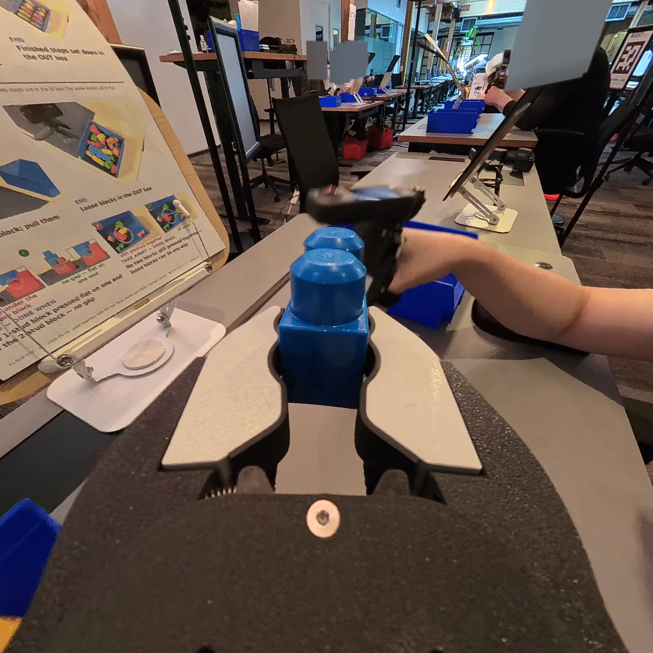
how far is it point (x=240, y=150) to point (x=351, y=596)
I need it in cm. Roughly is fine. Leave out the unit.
102
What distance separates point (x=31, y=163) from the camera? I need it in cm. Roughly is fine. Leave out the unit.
25
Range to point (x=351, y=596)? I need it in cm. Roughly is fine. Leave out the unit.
4
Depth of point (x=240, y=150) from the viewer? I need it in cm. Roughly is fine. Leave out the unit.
84
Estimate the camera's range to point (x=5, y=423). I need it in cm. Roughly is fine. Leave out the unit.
37
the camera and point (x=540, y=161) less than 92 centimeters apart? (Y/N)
N
